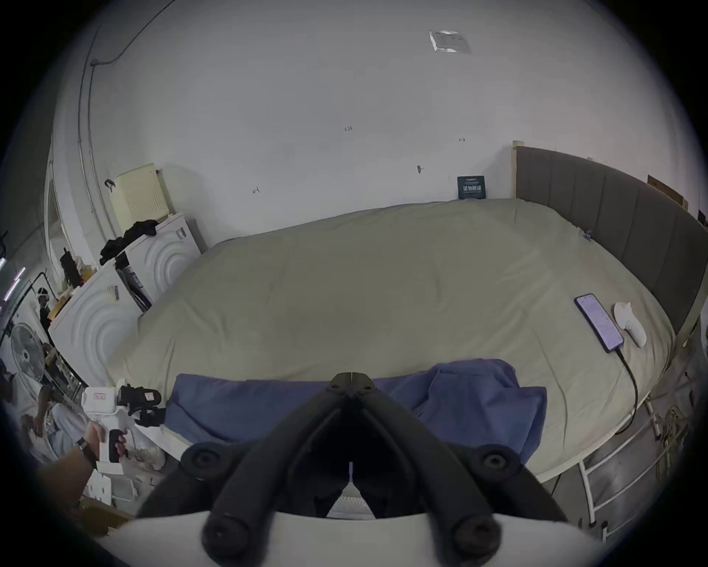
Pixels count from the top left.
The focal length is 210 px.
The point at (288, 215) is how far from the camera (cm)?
roughly 121.8 centimetres
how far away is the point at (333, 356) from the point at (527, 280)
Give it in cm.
roughly 48.4 centimetres
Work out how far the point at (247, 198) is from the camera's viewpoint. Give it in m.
roughly 1.168 metres
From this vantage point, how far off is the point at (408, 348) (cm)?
roughly 35.2 centimetres
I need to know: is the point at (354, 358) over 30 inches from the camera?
no
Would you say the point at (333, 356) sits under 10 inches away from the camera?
no
